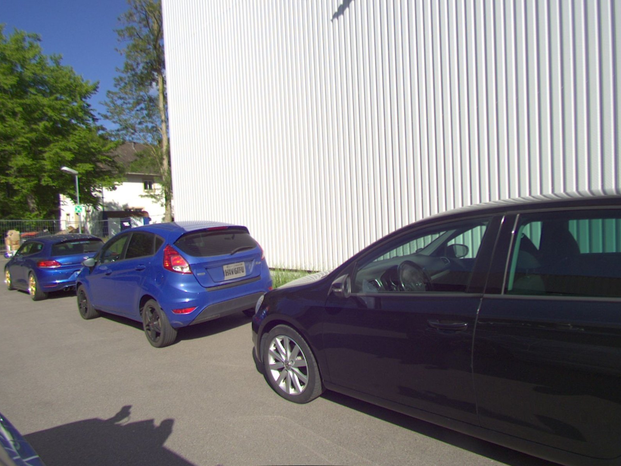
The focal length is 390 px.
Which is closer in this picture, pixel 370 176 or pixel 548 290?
pixel 548 290

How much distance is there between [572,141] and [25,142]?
27.0 m

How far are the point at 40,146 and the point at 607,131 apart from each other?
3105 centimetres

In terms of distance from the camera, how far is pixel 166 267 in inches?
174

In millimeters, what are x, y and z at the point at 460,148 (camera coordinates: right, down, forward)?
(2549, -1393, 6606)

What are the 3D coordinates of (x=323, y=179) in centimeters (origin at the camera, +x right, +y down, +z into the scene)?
(30, -116, 871)

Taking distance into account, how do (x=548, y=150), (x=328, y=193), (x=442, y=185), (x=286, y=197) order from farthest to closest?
1. (x=286, y=197)
2. (x=328, y=193)
3. (x=442, y=185)
4. (x=548, y=150)

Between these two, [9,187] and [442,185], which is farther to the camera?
[9,187]

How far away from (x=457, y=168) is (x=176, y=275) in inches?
192

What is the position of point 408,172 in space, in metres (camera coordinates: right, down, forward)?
(1.85, -1.11, 7.30)

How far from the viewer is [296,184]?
30.4 feet

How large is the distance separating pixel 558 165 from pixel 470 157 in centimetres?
128

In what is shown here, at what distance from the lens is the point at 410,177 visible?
23.7 ft

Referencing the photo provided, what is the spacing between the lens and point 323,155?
8.74 m

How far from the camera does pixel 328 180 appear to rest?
28.3 ft

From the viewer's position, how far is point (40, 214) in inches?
1041

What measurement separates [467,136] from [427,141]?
28.6 inches

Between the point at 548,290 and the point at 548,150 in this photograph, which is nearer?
the point at 548,290

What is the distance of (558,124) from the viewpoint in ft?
18.5

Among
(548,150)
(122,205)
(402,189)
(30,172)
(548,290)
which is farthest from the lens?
(122,205)

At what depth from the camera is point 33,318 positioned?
6.82 meters

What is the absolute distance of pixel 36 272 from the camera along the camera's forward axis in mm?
8011

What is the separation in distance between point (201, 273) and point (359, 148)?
4745 millimetres
